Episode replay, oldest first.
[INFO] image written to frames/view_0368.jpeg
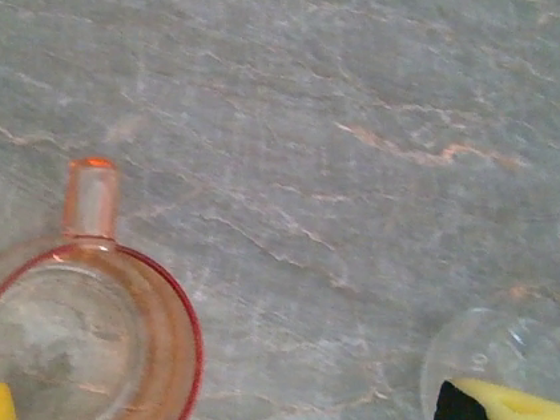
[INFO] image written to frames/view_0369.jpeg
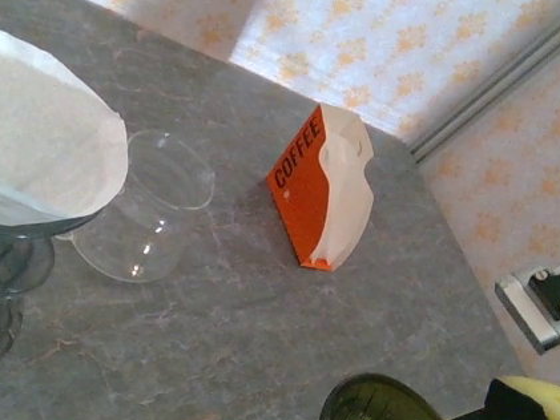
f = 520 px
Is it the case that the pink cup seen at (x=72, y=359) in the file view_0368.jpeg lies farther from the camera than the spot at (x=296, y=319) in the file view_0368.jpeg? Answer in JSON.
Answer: {"estimate": false}
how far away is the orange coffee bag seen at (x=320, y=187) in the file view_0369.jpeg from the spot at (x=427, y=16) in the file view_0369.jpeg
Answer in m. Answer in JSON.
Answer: {"estimate_m": 0.413}
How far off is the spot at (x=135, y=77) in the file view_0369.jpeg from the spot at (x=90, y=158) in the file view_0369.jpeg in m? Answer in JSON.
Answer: {"estimate_m": 0.395}
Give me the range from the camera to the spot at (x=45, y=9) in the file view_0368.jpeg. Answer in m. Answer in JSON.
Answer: {"estimate_m": 0.263}
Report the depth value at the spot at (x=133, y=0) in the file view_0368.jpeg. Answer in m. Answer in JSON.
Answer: {"estimate_m": 0.291}
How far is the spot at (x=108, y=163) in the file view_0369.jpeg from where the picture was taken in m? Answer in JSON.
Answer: {"estimate_m": 0.232}
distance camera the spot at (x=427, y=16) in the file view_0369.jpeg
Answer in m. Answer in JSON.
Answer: {"estimate_m": 0.815}
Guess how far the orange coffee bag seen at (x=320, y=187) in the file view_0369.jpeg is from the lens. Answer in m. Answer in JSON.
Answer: {"estimate_m": 0.556}
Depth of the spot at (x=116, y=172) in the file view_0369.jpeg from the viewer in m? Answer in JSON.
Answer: {"estimate_m": 0.226}
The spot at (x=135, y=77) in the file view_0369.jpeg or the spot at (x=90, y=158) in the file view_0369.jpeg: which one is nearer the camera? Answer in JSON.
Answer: {"estimate": "spot at (x=90, y=158) in the file view_0369.jpeg"}
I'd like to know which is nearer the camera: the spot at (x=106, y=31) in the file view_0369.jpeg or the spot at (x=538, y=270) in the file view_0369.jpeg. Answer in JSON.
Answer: {"estimate": "spot at (x=538, y=270) in the file view_0369.jpeg"}
